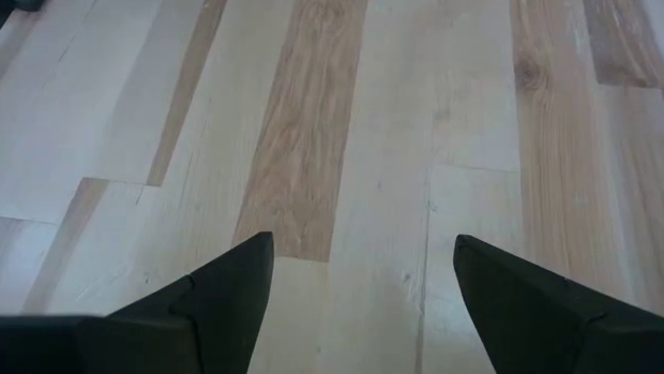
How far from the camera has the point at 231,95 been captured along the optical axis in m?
0.197

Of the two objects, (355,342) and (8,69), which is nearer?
(355,342)

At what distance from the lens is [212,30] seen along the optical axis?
8.53 inches

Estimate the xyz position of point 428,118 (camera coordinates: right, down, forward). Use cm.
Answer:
(5.1, -3.6, 18.5)

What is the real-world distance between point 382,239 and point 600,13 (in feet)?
0.634

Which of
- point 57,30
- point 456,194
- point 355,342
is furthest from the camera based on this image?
point 57,30

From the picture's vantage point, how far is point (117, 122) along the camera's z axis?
0.193 metres

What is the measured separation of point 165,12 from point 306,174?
151 millimetres

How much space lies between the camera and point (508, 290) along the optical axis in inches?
3.10

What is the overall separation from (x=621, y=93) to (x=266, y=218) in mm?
199

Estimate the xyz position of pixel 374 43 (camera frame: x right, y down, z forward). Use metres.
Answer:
(0.025, -0.085, 0.206)

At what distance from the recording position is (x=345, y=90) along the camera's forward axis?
19.4 centimetres

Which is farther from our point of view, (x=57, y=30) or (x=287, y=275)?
(x=57, y=30)

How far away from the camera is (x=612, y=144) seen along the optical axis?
0.174 metres

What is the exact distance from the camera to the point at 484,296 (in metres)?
0.089

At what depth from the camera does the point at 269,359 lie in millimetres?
144

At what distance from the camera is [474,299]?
0.093 meters

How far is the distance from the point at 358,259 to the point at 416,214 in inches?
1.37

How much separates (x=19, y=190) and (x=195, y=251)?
0.103 m

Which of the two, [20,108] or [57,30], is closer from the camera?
[20,108]

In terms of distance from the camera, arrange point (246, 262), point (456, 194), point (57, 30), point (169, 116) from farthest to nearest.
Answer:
1. point (57, 30)
2. point (169, 116)
3. point (456, 194)
4. point (246, 262)

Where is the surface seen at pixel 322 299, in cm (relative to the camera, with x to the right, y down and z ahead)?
(-0.4, 4.9, 15.2)

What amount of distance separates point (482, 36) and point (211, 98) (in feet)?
0.530
